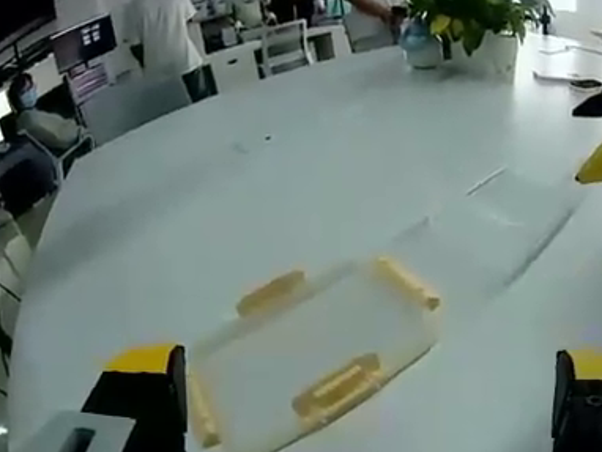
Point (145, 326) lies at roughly 11.3 inches from the camera.
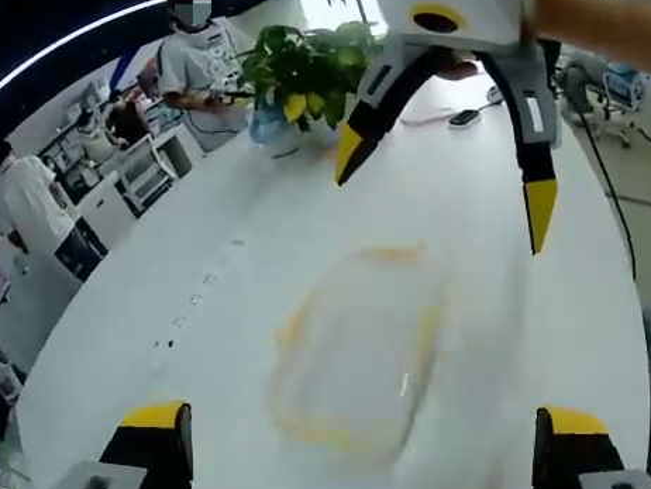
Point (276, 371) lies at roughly 11.7 inches from the camera.
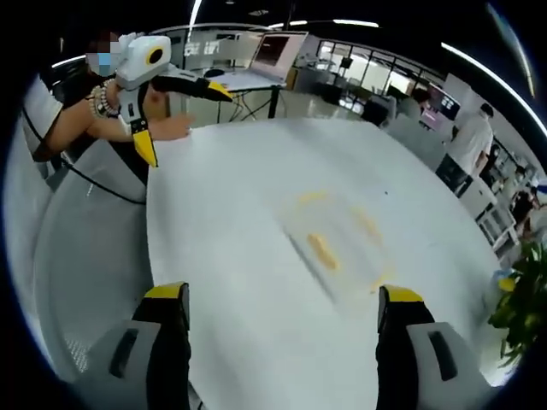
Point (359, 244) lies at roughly 12.9 inches from the camera.
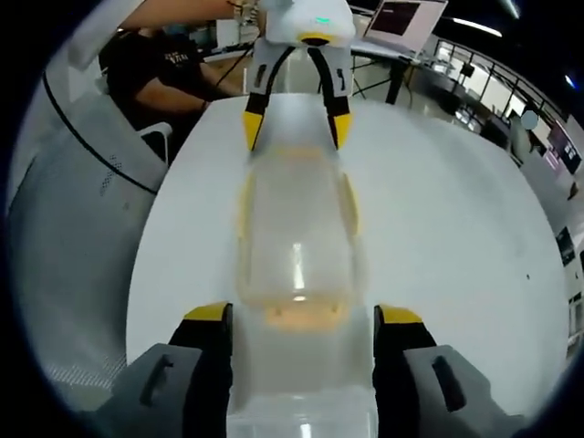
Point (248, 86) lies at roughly 6.2 inches from the camera.
